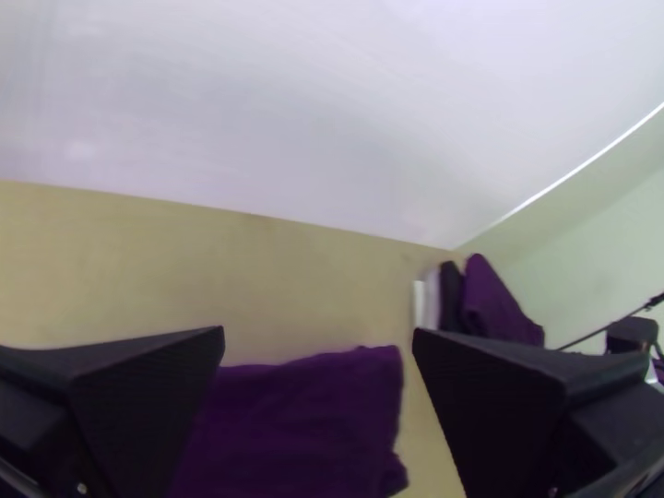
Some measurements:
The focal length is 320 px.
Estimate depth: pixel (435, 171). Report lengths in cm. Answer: Looks like 63.9 centimeters.
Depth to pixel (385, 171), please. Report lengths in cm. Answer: I'd estimate 59.6 centimeters.
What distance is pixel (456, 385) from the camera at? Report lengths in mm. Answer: About 79 millimeters.
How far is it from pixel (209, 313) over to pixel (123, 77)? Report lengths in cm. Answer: About 28.8 centimeters apart.
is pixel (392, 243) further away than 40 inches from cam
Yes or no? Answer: no
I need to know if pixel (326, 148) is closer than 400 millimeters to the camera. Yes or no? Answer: no
